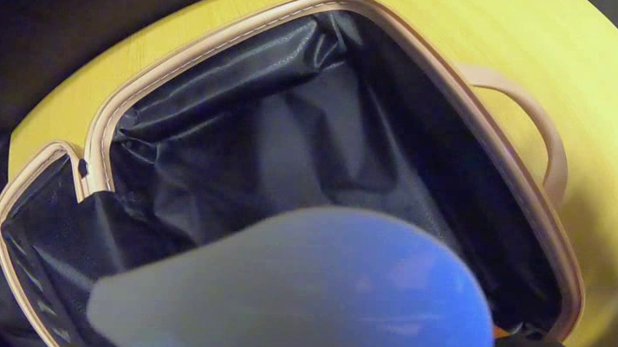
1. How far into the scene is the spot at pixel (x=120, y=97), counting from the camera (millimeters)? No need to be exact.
Roughly 156 mm from the viewpoint.
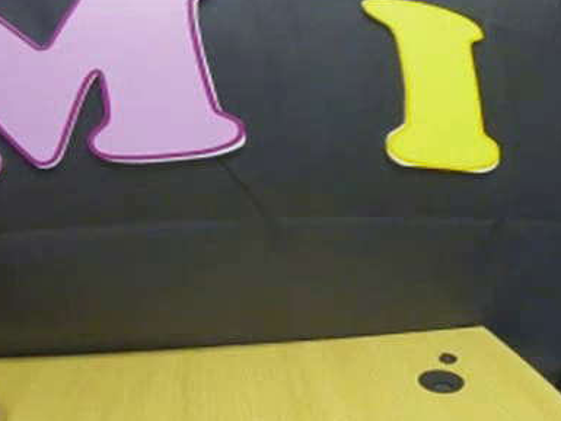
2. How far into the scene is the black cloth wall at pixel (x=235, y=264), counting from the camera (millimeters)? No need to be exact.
Roughly 522 mm from the viewpoint.
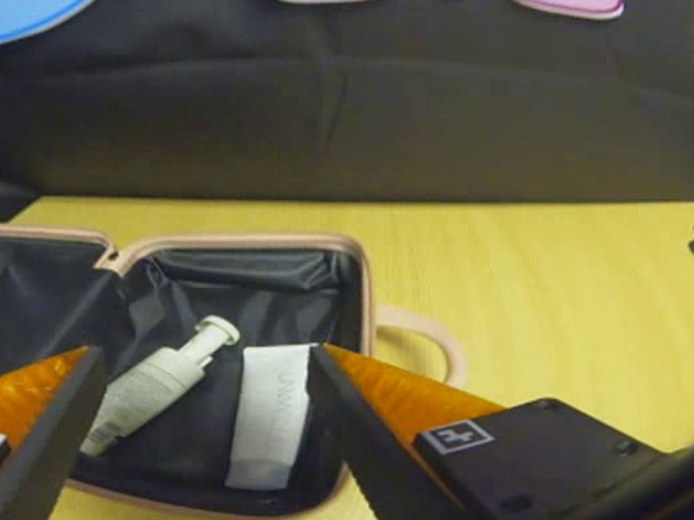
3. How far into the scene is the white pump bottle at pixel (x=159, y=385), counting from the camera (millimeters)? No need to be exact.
Roughly 277 mm from the viewpoint.
